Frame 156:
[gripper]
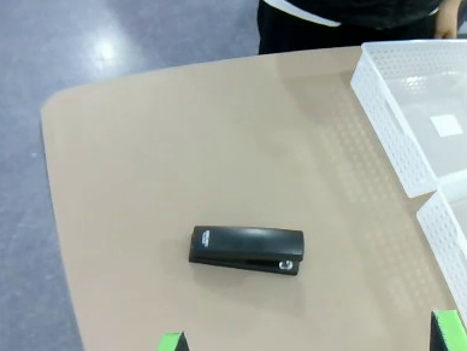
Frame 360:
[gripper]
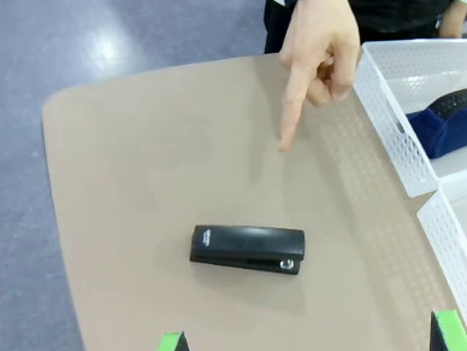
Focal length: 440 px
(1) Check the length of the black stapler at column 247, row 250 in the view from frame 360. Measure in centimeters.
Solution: approx. 11.3 cm
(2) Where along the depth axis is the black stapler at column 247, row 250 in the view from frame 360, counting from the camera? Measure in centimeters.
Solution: approx. 42.6 cm
